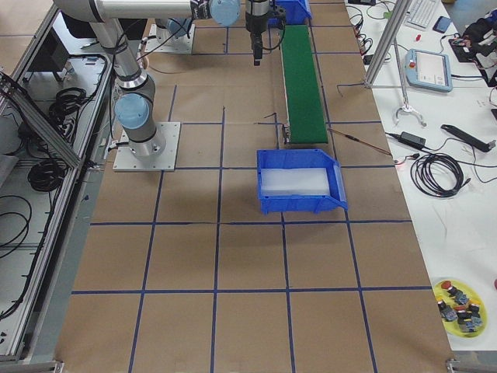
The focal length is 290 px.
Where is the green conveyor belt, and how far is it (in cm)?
(306, 121), 121.1 cm
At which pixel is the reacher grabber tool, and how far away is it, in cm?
(406, 107), 142.7 cm
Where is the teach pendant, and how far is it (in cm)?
(426, 69), 153.0 cm
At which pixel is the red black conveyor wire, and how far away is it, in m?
(349, 137), 1.256 m
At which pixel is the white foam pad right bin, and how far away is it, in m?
(273, 181), 1.113 m
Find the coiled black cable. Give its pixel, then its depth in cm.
(420, 170), 125.0 cm
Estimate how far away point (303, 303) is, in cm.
92.4
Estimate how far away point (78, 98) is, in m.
2.26
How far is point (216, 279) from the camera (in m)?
0.96
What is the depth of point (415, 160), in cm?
127.4
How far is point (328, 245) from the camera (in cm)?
101.8
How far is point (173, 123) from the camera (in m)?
1.29
